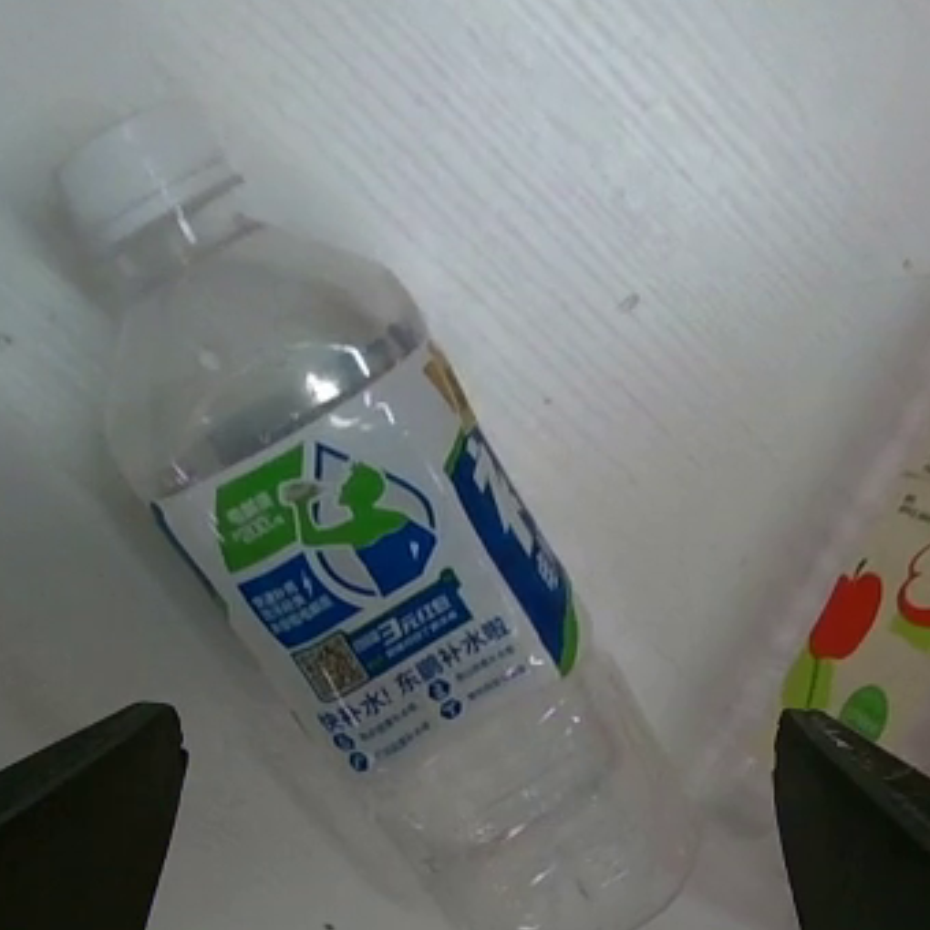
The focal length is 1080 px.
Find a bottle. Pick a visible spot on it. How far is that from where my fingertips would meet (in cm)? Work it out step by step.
Where the fingertips would meet: pixel (471, 730), depth ≈ 14.9 cm
Bottle: pixel (291, 422), depth ≈ 18.9 cm
Ahead = object depth - fingertip depth = 18.9 - 14.9 = 4.0 cm
Right of the fingertips ≈ -3.3 cm
Down from the fingertips ≈ -5.0 cm
Distance = √(ahead² + right² + down²) = √(4.0² + (-3.3)² + (-5.0)²) = 7.2 cm
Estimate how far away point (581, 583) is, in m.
0.279
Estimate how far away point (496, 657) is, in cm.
21.1
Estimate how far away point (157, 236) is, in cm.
19.2
